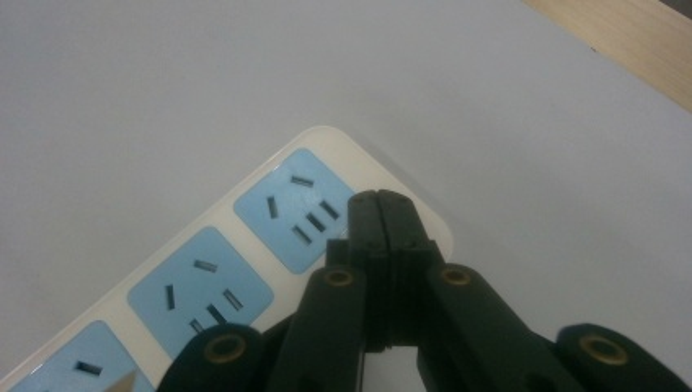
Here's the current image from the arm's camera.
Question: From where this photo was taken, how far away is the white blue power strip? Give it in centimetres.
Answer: 11.5 cm

